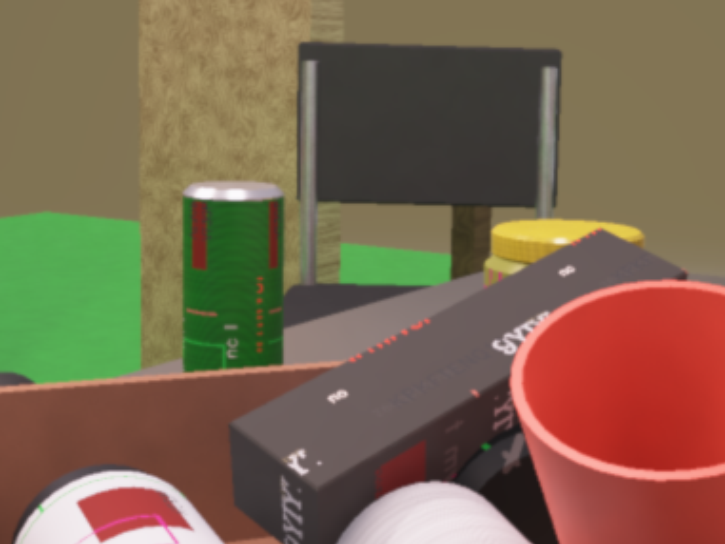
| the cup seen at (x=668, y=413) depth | 17 inches |
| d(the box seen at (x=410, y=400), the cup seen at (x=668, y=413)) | 3 inches |
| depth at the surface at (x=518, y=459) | 19 inches |
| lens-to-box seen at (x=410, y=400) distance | 19 inches |
